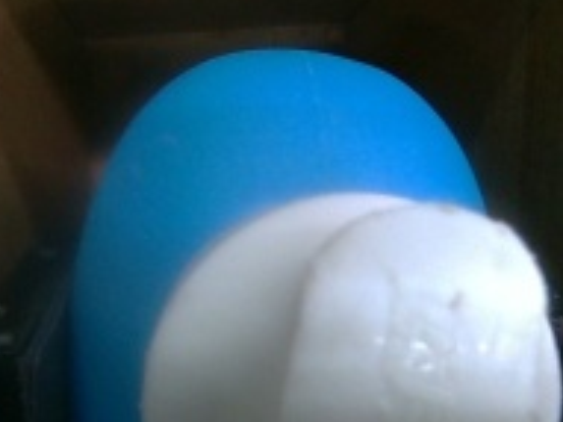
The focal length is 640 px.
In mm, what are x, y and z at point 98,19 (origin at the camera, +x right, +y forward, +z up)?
(-56, 191, 58)

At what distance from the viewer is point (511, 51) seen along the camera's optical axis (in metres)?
0.115

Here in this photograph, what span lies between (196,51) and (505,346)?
0.191 metres

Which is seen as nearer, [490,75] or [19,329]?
[19,329]

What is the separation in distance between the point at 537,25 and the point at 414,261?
0.210 feet

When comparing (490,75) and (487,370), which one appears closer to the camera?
(487,370)

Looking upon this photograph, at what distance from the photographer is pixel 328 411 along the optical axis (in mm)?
58

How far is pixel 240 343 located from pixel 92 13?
0.150 meters

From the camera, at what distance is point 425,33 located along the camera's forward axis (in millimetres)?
143

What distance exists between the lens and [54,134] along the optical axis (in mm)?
156

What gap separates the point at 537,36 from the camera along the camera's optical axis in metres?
0.107

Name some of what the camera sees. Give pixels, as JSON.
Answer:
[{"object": "white cap", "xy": [272, 252]}]

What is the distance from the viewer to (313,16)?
0.704ft

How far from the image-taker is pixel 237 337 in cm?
6.1

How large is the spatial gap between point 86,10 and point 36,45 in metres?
0.041

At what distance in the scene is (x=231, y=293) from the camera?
0.207ft

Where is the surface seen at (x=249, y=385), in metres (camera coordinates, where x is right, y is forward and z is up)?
(-0.003, 0.059, -0.016)
